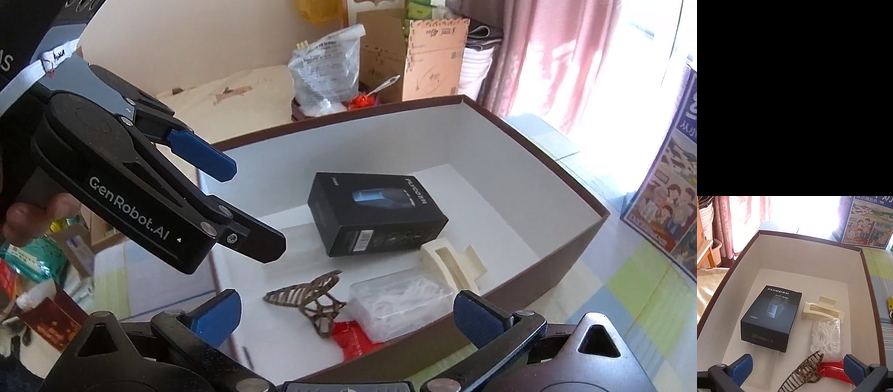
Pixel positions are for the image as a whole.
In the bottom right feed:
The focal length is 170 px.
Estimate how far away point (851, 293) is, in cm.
39.1
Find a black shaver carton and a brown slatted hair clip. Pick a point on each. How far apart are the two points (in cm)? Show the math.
Black shaver carton: pixel (771, 319), depth ~ 26.6 cm
Brown slatted hair clip: pixel (802, 376), depth ~ 25.3 cm
Difference in the image plane ~ 10.1 cm
Depth difference = 26.6 - 25.3 = 1.3 cm
Total distance = sqrt(difference in the image plane**2 + depth difference**2) = sqrt(10.1**2 + 1.3**2) = 10.2 cm
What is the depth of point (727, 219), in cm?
128.3
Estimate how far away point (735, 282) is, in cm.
29.2
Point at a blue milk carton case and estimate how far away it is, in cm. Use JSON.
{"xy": [871, 213], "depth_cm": 47.1}
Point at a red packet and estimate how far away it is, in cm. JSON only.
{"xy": [835, 370], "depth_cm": 27.0}
